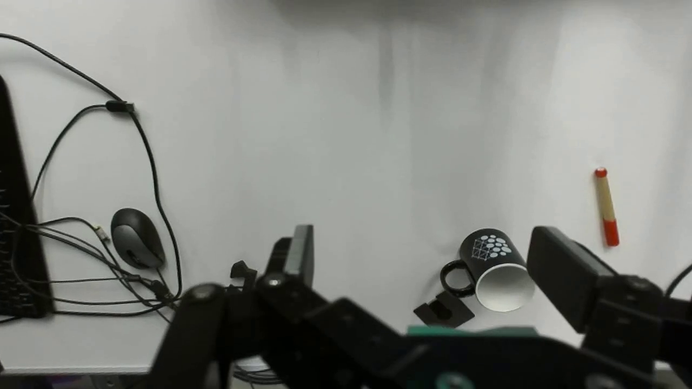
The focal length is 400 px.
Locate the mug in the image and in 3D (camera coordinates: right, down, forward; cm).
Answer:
(489, 254), at (21.0, 8.7, 57.8)

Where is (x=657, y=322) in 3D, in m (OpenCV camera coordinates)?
(0.072, 0.030, 0.091)

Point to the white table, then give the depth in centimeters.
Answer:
(351, 135), 59.1 centimeters

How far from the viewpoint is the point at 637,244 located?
0.632 m

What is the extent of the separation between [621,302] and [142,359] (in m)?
0.902

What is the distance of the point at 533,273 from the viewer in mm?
160

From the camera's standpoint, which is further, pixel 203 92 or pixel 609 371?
pixel 203 92

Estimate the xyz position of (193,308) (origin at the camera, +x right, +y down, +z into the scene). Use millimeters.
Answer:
(-40, 30, 104)

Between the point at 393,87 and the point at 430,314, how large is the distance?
1.310 ft

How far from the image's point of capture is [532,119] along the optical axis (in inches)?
22.26

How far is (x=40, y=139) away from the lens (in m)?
0.623

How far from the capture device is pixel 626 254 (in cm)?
63.9

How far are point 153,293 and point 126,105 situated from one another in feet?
1.140

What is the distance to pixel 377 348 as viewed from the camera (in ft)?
0.278

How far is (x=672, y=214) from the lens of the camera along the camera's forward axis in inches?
23.97

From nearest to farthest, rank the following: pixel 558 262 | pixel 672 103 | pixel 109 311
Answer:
pixel 558 262
pixel 672 103
pixel 109 311

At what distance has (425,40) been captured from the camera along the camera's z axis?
532mm

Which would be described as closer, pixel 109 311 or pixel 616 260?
pixel 616 260

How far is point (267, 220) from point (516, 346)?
0.589m
